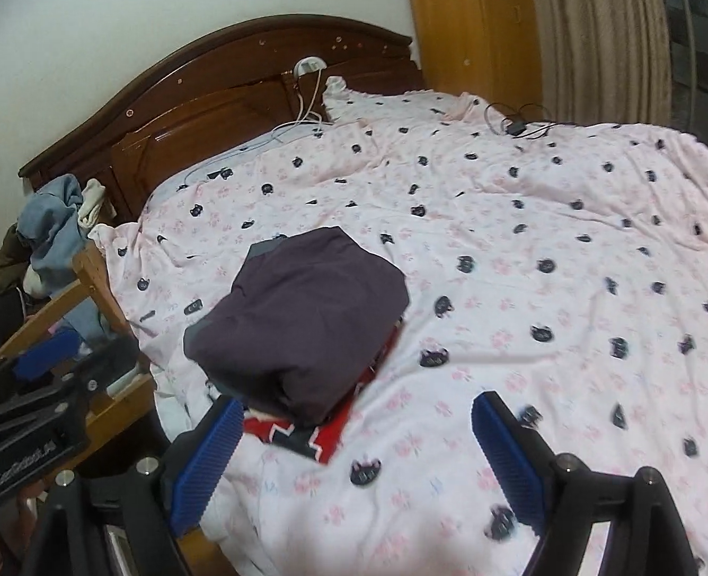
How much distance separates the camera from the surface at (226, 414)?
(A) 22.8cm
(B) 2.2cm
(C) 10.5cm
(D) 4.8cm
C
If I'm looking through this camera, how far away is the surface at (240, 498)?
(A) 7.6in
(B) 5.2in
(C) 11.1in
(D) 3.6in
C
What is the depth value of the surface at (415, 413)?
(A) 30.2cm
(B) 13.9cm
A
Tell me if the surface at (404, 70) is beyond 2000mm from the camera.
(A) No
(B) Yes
A
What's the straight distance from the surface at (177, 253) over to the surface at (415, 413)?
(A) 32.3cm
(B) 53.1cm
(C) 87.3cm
B
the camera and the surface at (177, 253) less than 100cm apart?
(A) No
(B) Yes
B
